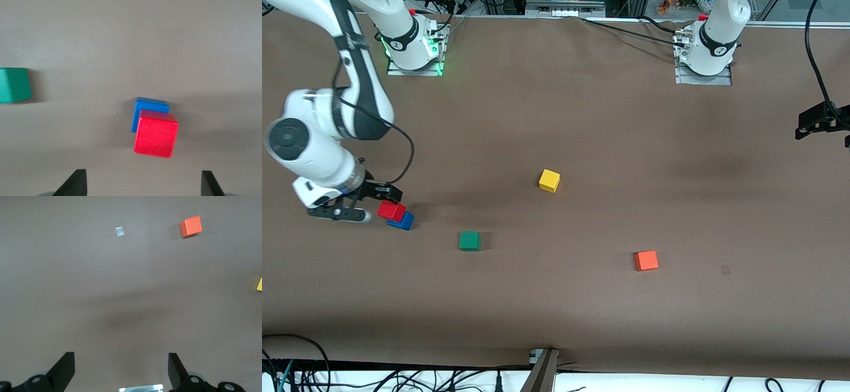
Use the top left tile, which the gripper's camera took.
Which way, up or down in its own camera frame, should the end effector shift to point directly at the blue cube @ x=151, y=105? Up
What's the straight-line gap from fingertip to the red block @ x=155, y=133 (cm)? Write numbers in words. Seven centimetres
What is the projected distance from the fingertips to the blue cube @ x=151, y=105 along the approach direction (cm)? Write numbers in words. Thirteen centimetres
